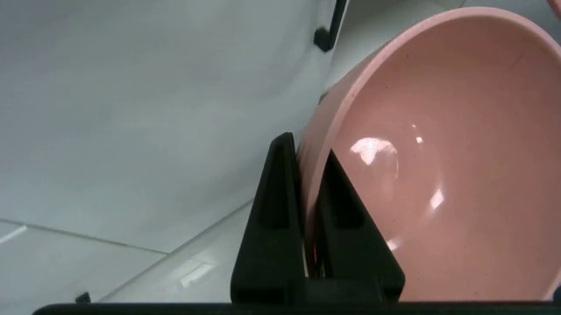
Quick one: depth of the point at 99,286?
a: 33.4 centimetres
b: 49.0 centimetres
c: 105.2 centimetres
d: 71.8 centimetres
b: 49.0 centimetres
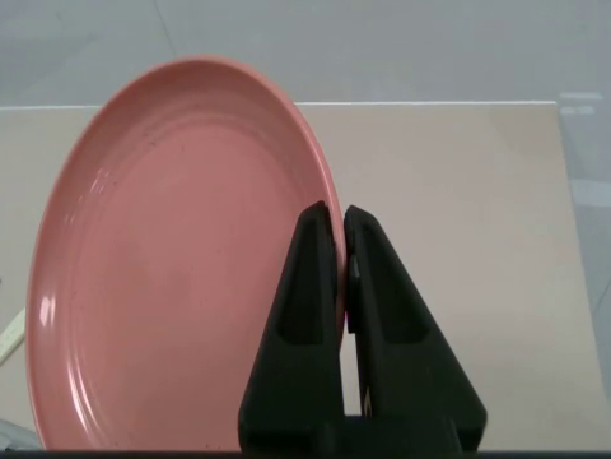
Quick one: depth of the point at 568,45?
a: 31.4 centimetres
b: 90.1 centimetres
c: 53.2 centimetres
c: 53.2 centimetres
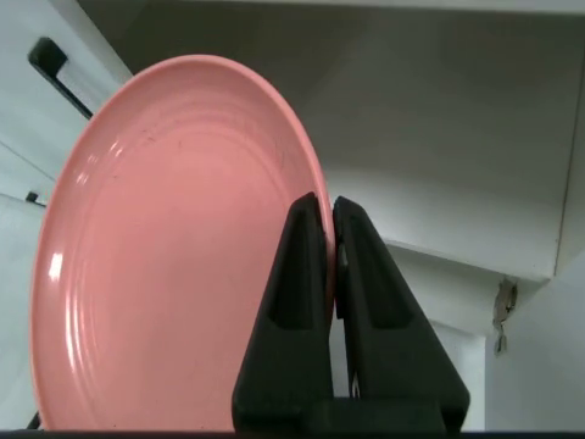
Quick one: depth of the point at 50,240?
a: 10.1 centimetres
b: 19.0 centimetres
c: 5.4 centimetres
b: 19.0 centimetres
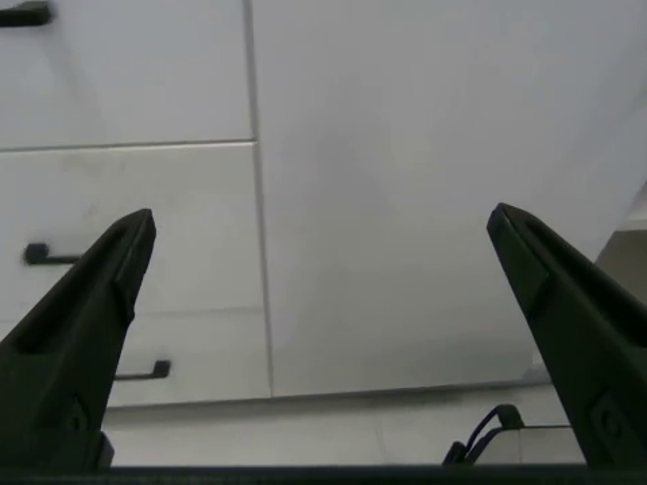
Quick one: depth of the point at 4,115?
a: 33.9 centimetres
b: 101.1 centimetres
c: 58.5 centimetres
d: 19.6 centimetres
a: 33.9 centimetres
